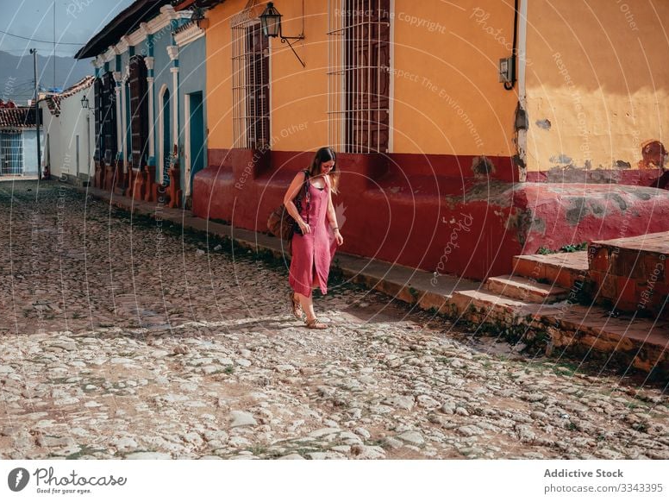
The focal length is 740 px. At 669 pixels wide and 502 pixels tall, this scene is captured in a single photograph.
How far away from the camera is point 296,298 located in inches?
240

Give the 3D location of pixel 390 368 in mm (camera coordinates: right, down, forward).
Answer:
(366, 762, 4812)

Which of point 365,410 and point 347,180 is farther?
point 347,180

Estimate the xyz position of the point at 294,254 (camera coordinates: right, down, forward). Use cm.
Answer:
(-32, 3, 602)

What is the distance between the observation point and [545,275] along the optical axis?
234 inches

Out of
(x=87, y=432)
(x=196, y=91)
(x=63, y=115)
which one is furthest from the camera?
(x=63, y=115)

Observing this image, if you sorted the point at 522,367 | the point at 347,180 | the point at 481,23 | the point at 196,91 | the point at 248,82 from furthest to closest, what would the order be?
1. the point at 196,91
2. the point at 248,82
3. the point at 347,180
4. the point at 481,23
5. the point at 522,367

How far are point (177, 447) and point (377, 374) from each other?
1.58 metres

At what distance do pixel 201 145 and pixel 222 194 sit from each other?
258cm

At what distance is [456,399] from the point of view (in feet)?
13.7

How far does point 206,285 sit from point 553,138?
3672mm

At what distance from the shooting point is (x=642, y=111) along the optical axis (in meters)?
7.20

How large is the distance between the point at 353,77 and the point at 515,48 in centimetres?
273

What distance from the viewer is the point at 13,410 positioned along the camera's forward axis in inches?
155

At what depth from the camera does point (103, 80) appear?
23.0 meters

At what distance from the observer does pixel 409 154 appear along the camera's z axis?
788 cm

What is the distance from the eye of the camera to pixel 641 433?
3.66 meters

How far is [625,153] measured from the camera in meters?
7.07

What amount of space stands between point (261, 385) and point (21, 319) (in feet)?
8.73

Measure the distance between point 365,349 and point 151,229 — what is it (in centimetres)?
822

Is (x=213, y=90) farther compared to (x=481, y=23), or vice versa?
(x=213, y=90)

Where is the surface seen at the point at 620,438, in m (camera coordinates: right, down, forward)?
(1.39, 0.91, 3.60)

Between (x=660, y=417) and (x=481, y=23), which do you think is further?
(x=481, y=23)
